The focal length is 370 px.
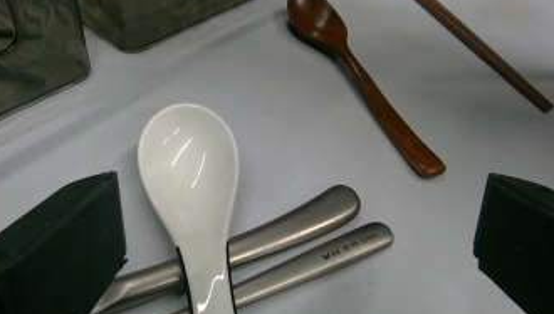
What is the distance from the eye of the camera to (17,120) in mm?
172

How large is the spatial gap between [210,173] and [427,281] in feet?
0.337

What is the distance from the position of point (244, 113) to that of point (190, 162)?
0.057m

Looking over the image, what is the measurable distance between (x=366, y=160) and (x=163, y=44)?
0.483ft

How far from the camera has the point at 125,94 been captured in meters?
0.197

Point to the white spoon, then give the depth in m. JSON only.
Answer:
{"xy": [190, 187], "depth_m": 0.150}

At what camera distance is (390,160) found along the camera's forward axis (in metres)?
0.201

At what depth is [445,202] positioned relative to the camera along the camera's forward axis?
7.39 inches

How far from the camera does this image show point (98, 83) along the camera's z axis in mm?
199

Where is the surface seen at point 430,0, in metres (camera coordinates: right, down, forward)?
(0.150, -0.153, 0.360)

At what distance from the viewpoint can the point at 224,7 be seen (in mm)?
273

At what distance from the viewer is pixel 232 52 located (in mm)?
243

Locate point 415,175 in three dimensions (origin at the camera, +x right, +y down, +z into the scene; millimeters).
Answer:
(74, 10, 197)

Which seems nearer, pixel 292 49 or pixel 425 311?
pixel 425 311

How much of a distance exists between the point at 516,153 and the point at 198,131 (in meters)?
0.194

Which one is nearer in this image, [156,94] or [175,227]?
[175,227]

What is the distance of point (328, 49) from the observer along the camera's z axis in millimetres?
259

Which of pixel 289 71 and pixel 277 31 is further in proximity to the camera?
pixel 277 31
